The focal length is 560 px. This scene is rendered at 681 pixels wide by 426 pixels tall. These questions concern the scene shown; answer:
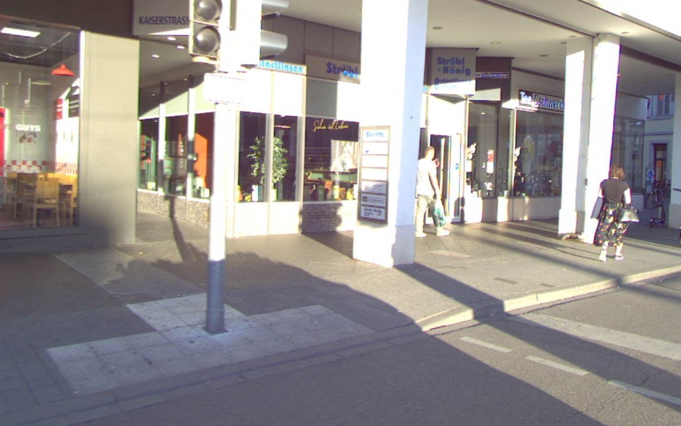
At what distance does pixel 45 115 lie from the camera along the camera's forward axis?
1227 cm

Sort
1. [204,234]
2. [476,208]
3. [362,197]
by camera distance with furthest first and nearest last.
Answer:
[476,208]
[204,234]
[362,197]

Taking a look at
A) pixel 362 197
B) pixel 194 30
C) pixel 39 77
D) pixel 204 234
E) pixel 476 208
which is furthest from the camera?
pixel 476 208

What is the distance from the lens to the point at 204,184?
12.5 meters

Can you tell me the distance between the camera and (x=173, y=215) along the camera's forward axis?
12046 mm

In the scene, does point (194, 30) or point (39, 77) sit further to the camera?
point (39, 77)

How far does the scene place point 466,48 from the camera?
13.2 m

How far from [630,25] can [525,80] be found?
483cm

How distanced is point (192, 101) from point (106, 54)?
9.21 feet

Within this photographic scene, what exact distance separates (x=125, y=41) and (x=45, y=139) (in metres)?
4.98

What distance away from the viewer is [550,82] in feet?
55.1

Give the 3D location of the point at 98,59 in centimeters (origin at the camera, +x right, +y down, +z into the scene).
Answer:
(-376, -229, 841)

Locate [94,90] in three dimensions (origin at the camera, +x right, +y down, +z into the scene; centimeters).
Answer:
(-381, -181, 843)

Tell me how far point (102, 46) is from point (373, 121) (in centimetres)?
436

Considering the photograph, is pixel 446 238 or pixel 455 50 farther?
pixel 455 50

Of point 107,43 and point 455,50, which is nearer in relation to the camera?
point 107,43

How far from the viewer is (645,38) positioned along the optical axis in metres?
12.2

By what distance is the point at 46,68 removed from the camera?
12.2m

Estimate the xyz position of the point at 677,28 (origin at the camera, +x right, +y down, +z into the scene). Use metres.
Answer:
(6.63, -3.50, 11.14)

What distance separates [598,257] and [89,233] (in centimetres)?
844

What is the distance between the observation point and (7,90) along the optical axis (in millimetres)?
11723

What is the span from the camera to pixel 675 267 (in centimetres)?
956

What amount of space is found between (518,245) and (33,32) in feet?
31.5
